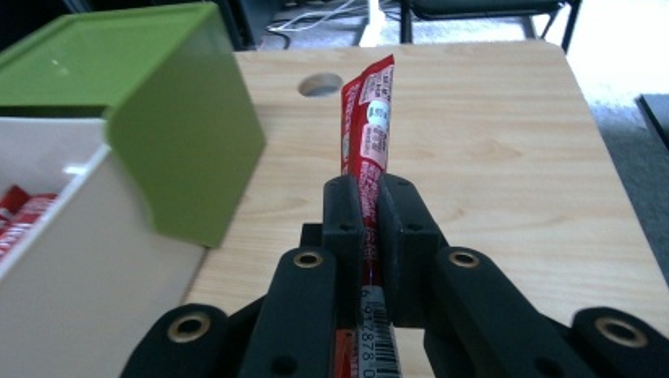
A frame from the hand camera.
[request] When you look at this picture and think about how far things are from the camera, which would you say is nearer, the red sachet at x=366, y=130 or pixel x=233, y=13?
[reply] The red sachet at x=366, y=130 is nearer.
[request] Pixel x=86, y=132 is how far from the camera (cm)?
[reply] Around 19.0 cm.
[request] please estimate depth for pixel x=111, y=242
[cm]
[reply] 17.4 cm from the camera.
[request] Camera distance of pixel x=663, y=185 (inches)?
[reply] 37.4 in.
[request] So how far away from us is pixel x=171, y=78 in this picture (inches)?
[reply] It's 7.9 in away.
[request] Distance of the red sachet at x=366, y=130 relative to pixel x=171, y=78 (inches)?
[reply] About 5.2 in.
